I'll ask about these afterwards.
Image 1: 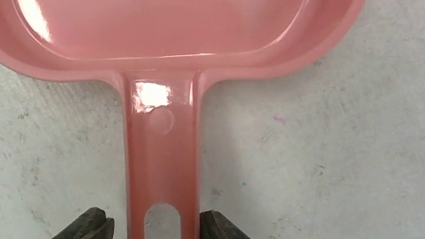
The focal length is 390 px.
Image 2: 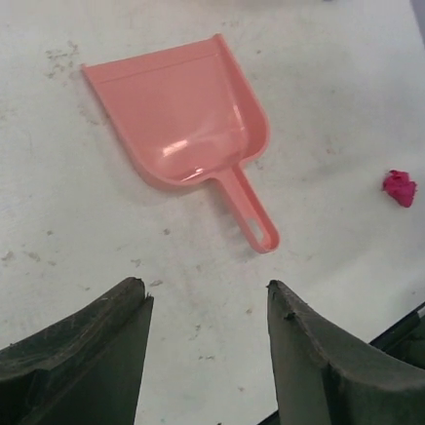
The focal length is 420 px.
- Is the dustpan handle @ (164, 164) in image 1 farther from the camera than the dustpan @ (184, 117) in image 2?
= no
